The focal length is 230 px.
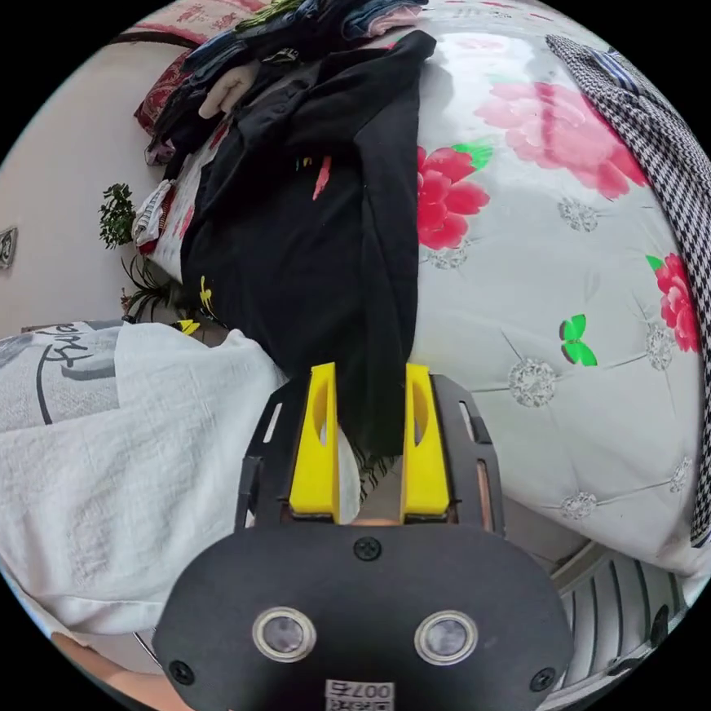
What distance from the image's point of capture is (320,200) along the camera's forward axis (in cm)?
25.6

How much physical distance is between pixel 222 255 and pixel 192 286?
0.573ft

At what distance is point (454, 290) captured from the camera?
0.613 feet

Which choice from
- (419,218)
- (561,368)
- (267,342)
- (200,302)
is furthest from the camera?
(200,302)

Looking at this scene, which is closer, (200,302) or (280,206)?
(280,206)

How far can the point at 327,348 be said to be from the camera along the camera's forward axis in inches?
9.53

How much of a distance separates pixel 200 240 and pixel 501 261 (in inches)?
22.84

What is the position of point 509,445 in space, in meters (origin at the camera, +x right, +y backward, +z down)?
(0.131, -0.159, 0.074)

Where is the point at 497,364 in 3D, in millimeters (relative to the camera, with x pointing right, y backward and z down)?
(115, -166, 6)

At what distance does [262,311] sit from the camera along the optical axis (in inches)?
11.62

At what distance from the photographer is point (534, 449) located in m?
0.147

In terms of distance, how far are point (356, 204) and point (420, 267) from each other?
10.9 cm

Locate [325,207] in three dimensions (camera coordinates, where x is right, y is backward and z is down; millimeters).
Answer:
(-36, -249, -182)

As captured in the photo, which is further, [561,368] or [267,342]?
[267,342]

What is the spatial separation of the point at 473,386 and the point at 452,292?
0.082m

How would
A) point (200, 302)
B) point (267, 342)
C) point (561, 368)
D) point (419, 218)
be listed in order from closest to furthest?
point (561, 368) < point (419, 218) < point (267, 342) < point (200, 302)

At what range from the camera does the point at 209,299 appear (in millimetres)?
420

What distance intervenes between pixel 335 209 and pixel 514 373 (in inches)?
9.96

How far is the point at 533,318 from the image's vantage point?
0.497 ft

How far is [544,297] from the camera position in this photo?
147 mm

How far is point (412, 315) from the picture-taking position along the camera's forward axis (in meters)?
0.201

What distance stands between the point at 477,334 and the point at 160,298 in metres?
2.494
